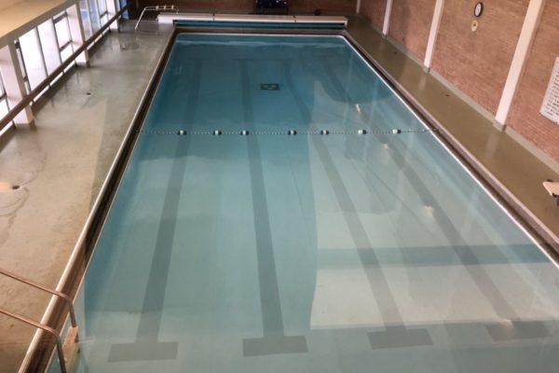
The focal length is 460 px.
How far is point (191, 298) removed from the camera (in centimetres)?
389

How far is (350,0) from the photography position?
14.2 meters

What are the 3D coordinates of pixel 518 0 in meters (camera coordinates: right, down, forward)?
(3.15, -2.45, 6.01)

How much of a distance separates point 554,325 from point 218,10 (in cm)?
1228

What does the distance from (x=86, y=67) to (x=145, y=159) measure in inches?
143

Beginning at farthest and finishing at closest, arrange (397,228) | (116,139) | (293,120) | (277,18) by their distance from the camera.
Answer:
(277,18) > (293,120) > (116,139) > (397,228)

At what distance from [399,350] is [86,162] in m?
3.95

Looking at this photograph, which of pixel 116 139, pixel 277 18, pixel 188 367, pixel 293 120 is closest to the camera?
pixel 188 367

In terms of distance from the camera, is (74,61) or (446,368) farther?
(74,61)

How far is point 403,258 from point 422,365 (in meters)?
1.25

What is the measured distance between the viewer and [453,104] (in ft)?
24.4

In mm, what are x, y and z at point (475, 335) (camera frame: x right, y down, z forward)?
(1563, 1184, 3635)

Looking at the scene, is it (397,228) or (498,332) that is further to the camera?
(397,228)

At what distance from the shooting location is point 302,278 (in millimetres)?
4172

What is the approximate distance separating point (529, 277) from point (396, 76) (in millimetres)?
5387

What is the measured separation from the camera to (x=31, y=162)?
525 cm

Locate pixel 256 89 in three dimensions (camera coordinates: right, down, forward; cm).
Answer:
(-42, -179, 848)

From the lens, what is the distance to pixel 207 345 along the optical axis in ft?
11.4

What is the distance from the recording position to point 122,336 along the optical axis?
3.54 meters

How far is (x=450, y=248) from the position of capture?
461 centimetres

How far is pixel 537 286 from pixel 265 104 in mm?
5084

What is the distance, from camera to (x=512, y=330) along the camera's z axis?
3689 mm

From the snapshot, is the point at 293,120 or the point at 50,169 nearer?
the point at 50,169
